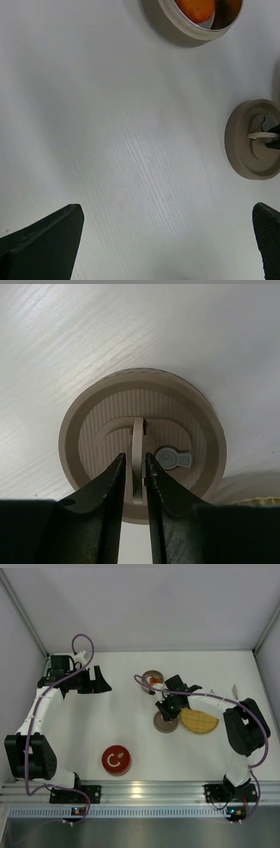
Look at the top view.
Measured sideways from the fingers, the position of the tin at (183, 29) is 19 millimetres right.
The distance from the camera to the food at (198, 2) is 341 millimetres.
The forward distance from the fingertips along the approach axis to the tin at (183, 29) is 244 millimetres.
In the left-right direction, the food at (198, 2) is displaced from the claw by 38 millimetres right.
